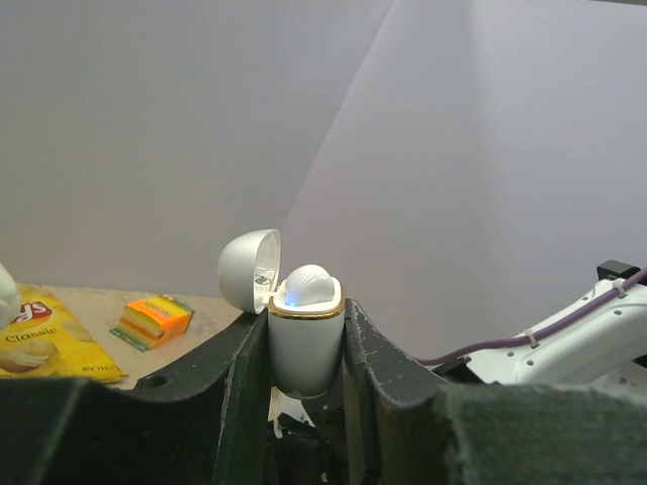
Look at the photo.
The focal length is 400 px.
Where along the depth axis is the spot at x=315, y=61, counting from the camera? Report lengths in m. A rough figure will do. 0.89
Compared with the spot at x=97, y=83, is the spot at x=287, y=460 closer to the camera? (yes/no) Yes
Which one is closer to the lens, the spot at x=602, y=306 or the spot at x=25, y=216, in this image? spot at x=602, y=306
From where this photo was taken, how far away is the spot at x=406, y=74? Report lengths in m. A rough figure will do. 0.93
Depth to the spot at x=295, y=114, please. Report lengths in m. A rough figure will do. 0.92
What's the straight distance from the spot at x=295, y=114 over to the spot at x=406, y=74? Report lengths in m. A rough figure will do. 0.28
